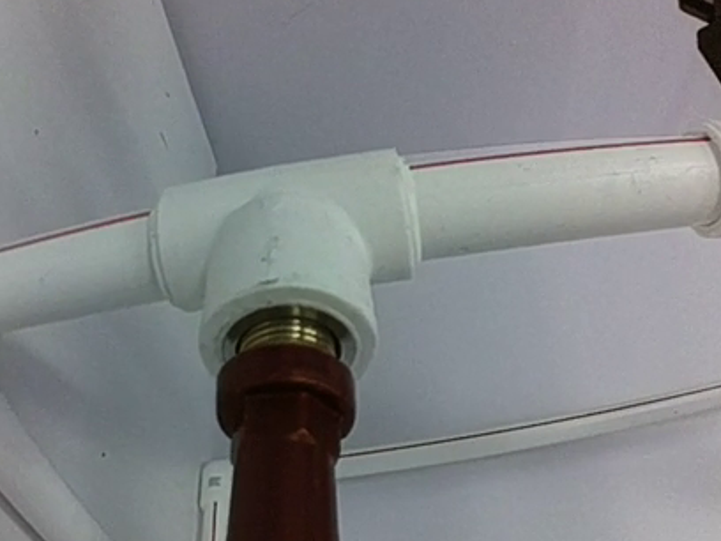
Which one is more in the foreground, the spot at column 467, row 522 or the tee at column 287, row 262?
The tee at column 287, row 262.
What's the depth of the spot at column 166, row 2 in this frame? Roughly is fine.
61 centimetres.
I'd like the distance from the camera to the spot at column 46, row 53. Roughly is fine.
31 centimetres.
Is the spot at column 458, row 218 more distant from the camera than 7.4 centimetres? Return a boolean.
True
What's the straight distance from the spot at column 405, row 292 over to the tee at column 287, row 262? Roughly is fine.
61 centimetres.
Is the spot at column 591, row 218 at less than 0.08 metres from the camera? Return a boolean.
False
